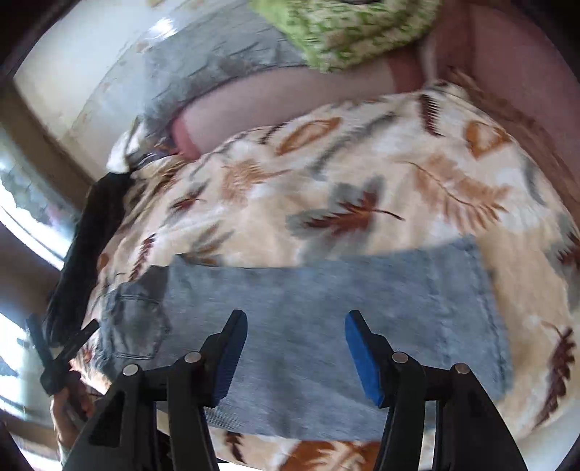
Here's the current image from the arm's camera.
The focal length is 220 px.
Q1. The pants at (314, 320) is how far from the surface at (161, 160)?
A1. 76.0 cm

Q2. distance from camera to the surface at (284, 169)?
A2. 37.4 cm

Q3. How far is the pants at (314, 320) from me, looking through this camera?
A3. 22.1 cm

Q4. How far off is the surface at (437, 204) from whoever took this picture?
A4. 23.9 cm

Q5. If you stretched a string from the surface at (281, 230) straight to the surface at (284, 169), how long would it be?
A5. 13.8 cm

Q6. What's the range from the camera to the surface at (389, 229)?
A6. 24.7 cm

Q7. The surface at (281, 230) is how far from the camera?
A7. 30.3 cm

